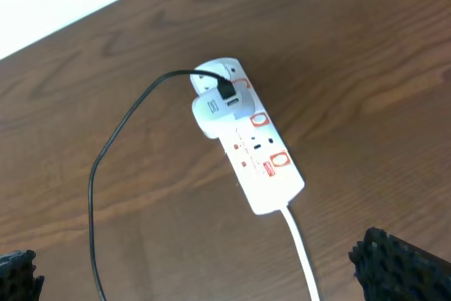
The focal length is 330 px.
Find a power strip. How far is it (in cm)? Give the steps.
Position in the image: (268, 174)
Endpoints: (222, 145), (271, 121)
Size in pixels = √((271 - 222)² + (145 - 121)²) = 55 px
Actual size ≈ 6.6 cm
Depth = focal length × actual size / size in pixels = 330 × 6.6 / 55 = 39.6 cm
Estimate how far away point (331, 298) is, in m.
0.337
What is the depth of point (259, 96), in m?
0.431
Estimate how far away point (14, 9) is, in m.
0.504
